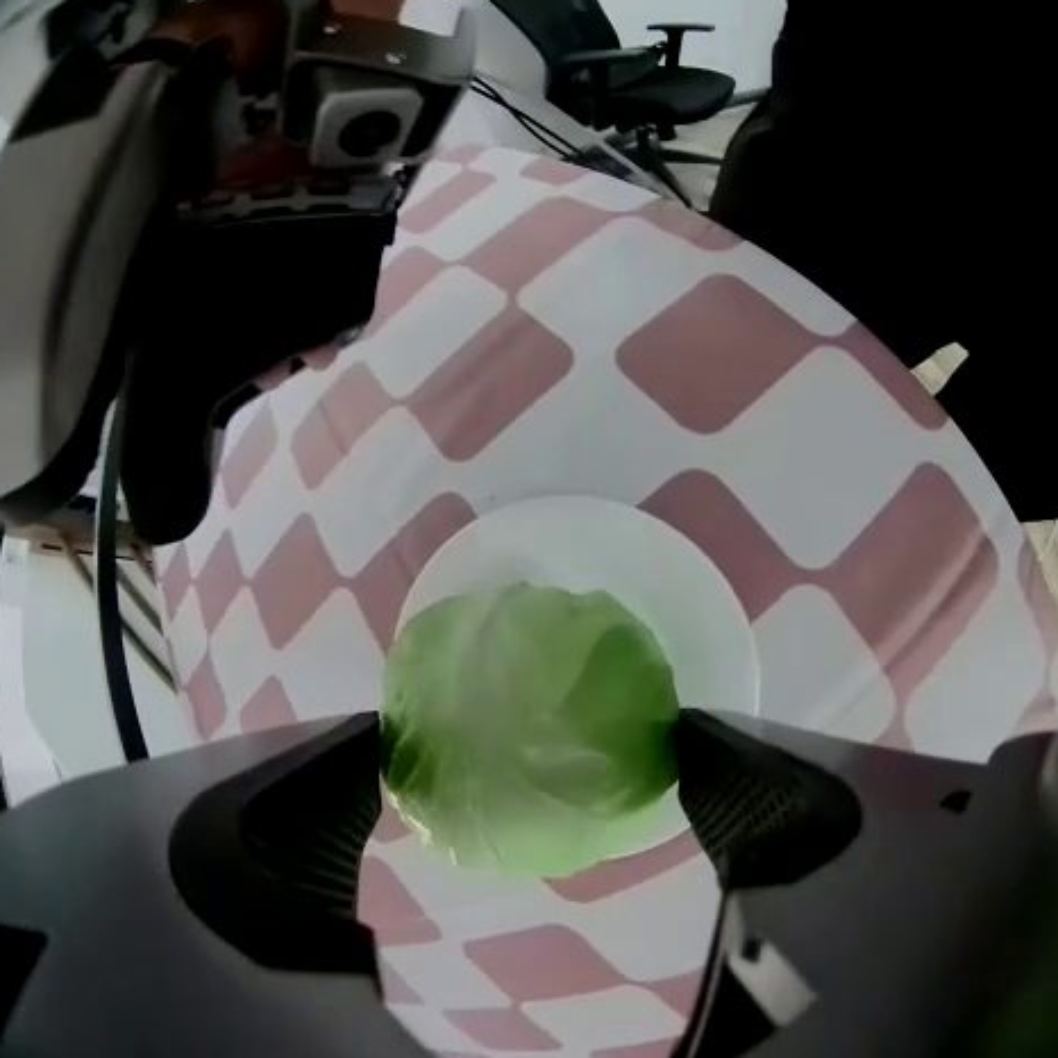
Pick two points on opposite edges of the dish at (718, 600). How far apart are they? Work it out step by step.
True size ≈ 13.8 cm
Opposite edges: (440, 548), (747, 630)
Size in pixels = √((747 - 440)² + (630 - 548)²) = 318 px
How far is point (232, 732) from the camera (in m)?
0.210
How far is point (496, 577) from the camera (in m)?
0.150
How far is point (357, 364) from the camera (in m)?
0.205
